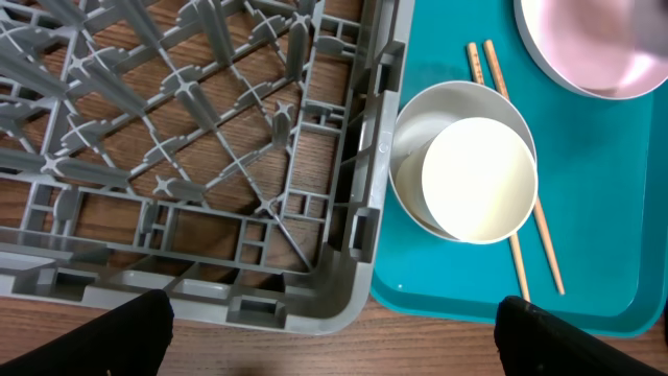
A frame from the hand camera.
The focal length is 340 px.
Where does the white cup sit, left or right, with respect to the gripper?

right

If I wanted my jaws lined up with the dish rack near (64, 266), how far would I slide sideways? Report lengths in cm. Round it. Just the number. Use signs: + is right.

-14

After a 17 centimeters push forward along its pointing axis, is the end effector still shy of the dish rack near (64, 266)? Answer yes or no.

no

